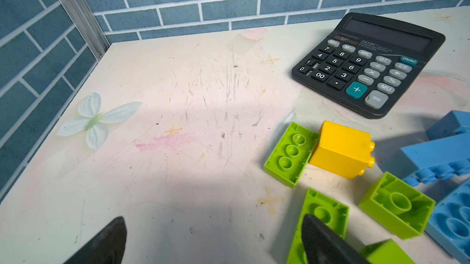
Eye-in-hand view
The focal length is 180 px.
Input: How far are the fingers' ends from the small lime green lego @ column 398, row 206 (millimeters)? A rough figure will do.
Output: It measures 159 mm.
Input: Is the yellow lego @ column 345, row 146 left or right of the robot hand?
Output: Right!
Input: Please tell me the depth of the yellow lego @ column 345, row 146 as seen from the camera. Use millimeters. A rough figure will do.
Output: Close to 164 mm.
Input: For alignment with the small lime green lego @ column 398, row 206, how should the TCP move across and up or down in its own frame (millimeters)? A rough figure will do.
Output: It's 151 mm to the right and 35 mm down in the gripper's frame.
